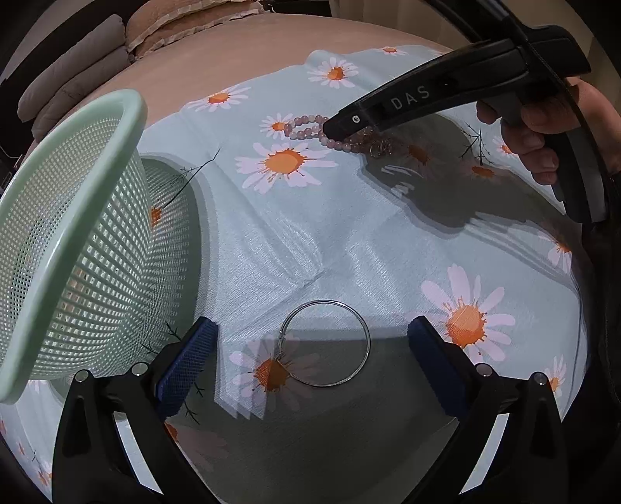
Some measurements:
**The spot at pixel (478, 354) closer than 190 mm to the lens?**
Yes.

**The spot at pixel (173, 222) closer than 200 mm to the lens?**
Yes.

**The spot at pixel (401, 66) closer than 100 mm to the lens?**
No.

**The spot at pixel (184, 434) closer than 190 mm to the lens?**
Yes.

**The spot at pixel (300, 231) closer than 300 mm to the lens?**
Yes.

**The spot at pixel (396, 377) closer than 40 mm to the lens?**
No.

